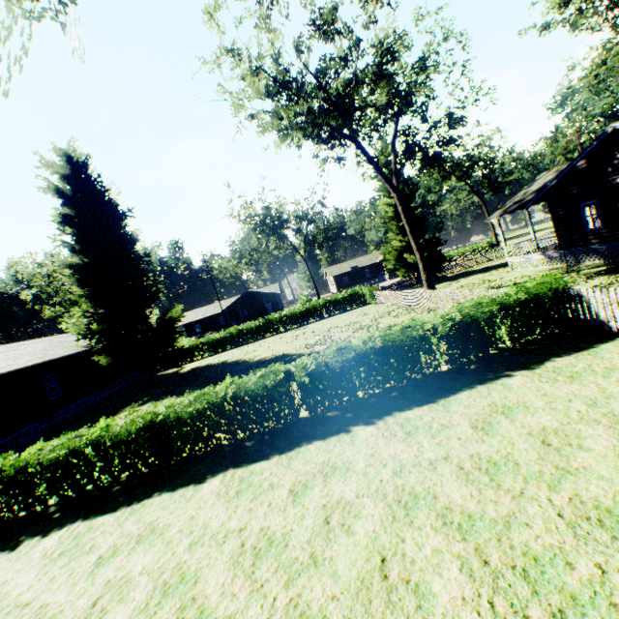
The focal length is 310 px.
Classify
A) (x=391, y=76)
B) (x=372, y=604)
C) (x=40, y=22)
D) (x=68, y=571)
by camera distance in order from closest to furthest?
(x=372, y=604)
(x=68, y=571)
(x=40, y=22)
(x=391, y=76)

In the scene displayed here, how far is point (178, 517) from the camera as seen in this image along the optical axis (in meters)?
6.64

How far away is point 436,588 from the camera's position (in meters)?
3.65

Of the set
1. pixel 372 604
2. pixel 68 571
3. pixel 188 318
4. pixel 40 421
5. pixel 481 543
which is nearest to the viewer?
pixel 372 604

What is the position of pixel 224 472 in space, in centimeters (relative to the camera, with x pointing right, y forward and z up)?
(-216, 791, -417)

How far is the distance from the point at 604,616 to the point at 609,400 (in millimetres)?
4349

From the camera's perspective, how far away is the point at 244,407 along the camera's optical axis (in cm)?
877

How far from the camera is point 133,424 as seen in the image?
878cm

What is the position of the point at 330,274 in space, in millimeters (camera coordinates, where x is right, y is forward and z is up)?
(4560, 67875, 7742)

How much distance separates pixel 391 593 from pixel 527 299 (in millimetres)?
8567

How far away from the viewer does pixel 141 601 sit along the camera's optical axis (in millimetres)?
4816

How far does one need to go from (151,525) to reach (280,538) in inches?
133

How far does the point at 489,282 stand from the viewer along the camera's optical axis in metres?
22.9

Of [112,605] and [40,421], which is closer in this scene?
[112,605]

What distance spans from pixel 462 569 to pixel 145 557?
5490mm

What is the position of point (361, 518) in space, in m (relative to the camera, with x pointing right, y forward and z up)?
(0.84, 5.04, -3.41)

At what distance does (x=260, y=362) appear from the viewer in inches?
804

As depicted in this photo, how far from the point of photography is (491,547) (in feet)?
12.8

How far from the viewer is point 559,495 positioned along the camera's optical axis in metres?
4.32

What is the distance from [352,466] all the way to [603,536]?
3.85 meters

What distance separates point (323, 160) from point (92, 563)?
95.5 ft
